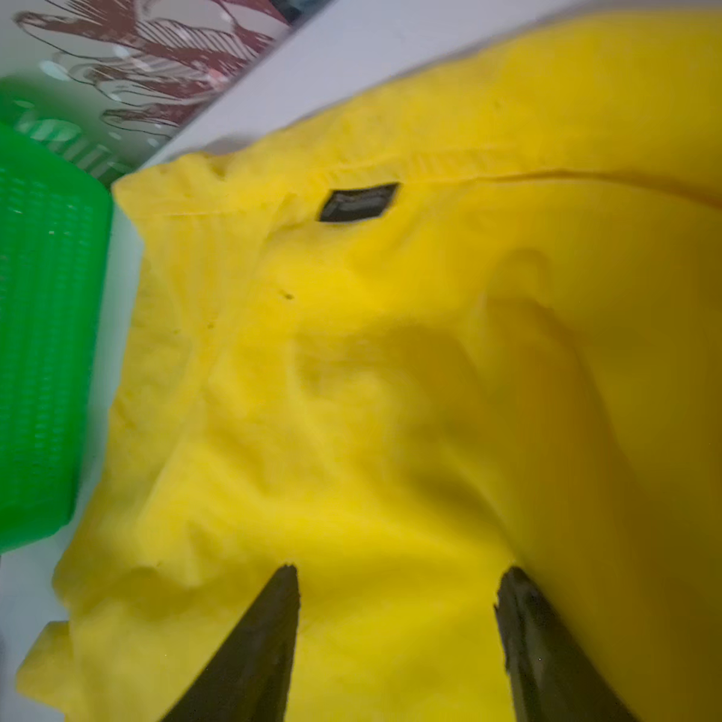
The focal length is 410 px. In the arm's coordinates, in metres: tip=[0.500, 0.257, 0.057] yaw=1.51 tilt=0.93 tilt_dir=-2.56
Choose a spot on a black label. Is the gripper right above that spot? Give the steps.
Black label: at (362, 204)
Spot straight below the gripper: (458, 560)
Offset right in the picture ≈ -0.028 m
Offset up in the picture ≈ 0.113 m
Picture right, in the arm's axes = (cos(yaw), sin(yaw)) = (cos(1.51), sin(1.51)) = (0.061, 0.998)
Picture up, in the arm's axes = (-sin(yaw), cos(yaw)) = (-0.998, 0.061)
Move = offset right * picture right + offset up * picture up = -0.028 * (0.061, 0.998) + 0.113 * (-0.998, 0.061) = (-0.114, -0.021) m
Goal = tip + move = (0.500, 0.257) + (-0.114, -0.021) = (0.386, 0.236) m
Distance to move = sqrt((-0.114)^2 + (-0.021)^2) = 0.116 m
Lined up (within 0.02 m)? 0.116 >= 0.02, so no
